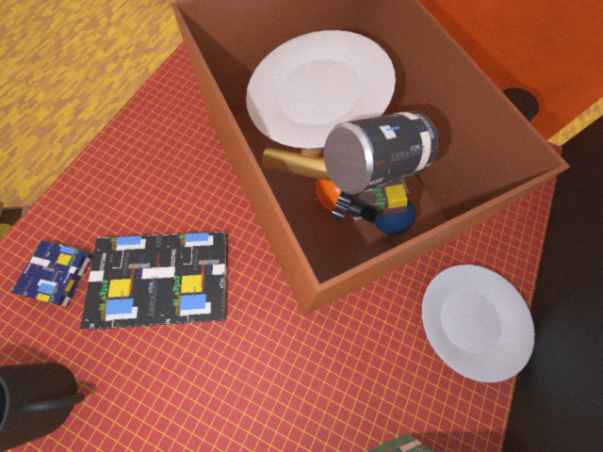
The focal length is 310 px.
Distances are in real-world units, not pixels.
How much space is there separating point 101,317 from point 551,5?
2.777ft

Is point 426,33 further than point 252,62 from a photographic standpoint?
No

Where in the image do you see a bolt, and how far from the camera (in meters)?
[352,209], 0.381 meters

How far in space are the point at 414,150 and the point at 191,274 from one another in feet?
1.148

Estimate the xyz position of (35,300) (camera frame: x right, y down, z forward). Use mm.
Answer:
(-397, 112, 461)

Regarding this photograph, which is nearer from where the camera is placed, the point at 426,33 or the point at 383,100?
the point at 383,100

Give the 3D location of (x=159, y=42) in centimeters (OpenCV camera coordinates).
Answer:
(-73.9, -95.5, 161.5)

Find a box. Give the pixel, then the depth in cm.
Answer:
(53, 273), 45.3 cm

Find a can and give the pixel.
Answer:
(379,150)

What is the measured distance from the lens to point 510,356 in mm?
449

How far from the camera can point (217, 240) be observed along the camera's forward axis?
48.5cm

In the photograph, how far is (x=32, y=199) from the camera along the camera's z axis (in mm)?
1267

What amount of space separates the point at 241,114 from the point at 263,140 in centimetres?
7.5

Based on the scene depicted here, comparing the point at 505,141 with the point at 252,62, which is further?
the point at 252,62

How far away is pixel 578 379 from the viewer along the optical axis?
360 mm

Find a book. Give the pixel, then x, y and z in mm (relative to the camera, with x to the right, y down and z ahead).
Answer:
(156,281), at (-214, 82, 458)

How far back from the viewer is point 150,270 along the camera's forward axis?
0.464 meters

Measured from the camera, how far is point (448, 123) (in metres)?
0.445

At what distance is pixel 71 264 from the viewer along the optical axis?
460 millimetres

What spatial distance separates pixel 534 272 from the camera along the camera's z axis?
0.512 metres

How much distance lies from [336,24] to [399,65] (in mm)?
135
